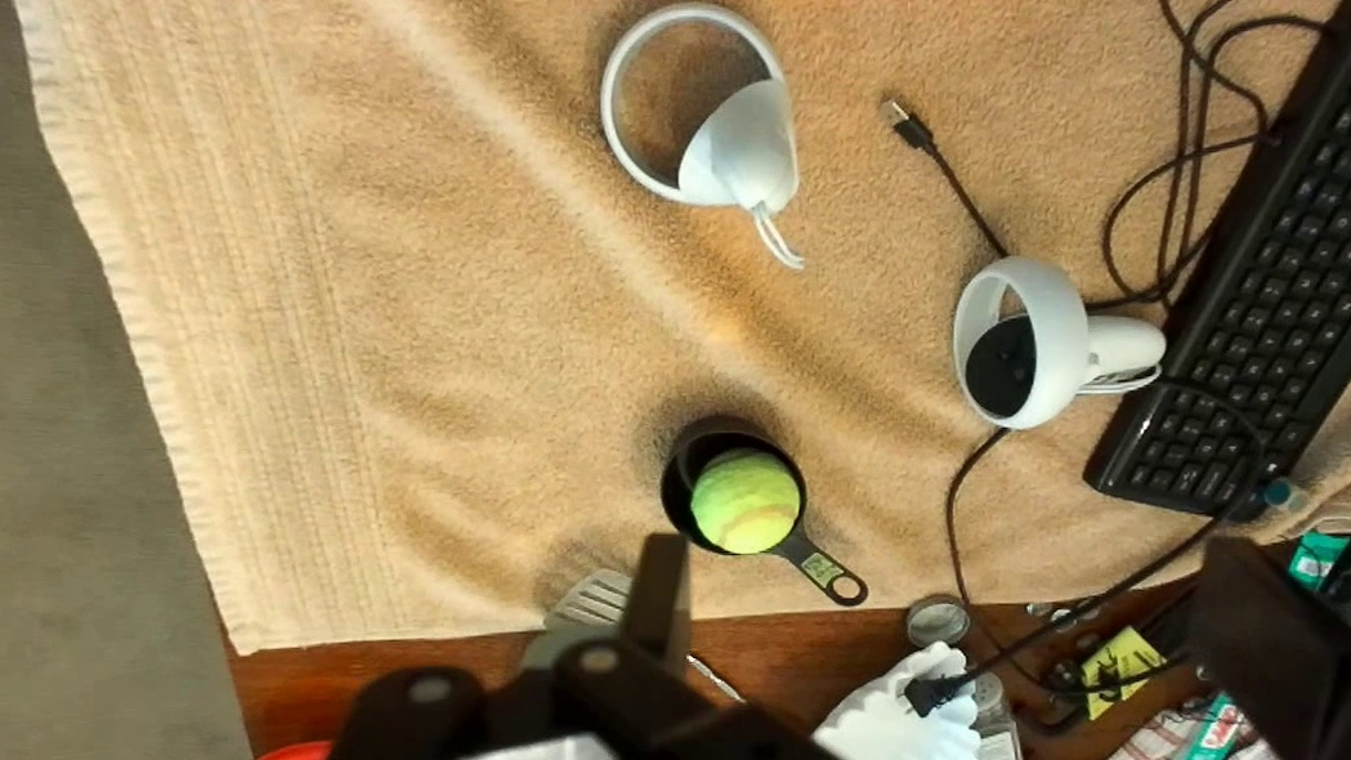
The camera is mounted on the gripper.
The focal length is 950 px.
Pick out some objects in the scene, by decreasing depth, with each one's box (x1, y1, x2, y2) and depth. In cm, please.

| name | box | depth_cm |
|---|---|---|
| yellow packet | [1082, 627, 1164, 720] | 68.6 |
| black measuring cup | [661, 416, 868, 607] | 56.2 |
| white VR controller | [953, 256, 1166, 429] | 54.8 |
| green tennis ball | [690, 450, 800, 554] | 53.8 |
| black USB cable | [881, 99, 1008, 258] | 49.5 |
| white VR controller | [600, 3, 804, 269] | 39.5 |

